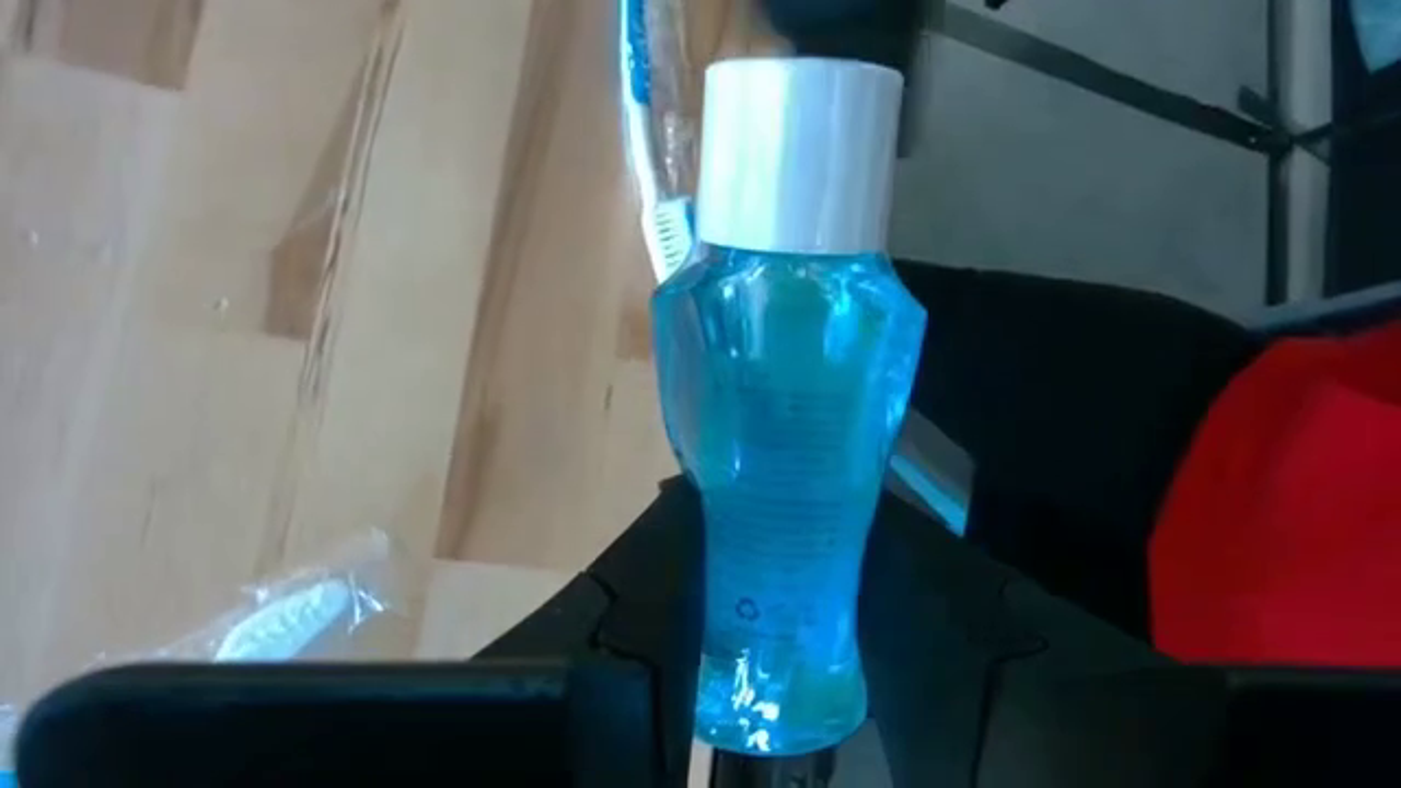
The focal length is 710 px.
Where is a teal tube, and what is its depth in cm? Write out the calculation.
Position in the image: (782, 473)
Endpoints: (666, 422), (902, 422)
Size in the image = 902 - 666 = 236 px
Physical size: about 3.1 cm
Depth = focal length * physical size / size in the image = 710 * 3.1 / 236 = 9.3 cm
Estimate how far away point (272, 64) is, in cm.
20.2
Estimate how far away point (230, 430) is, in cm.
19.2
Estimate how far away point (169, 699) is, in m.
0.035
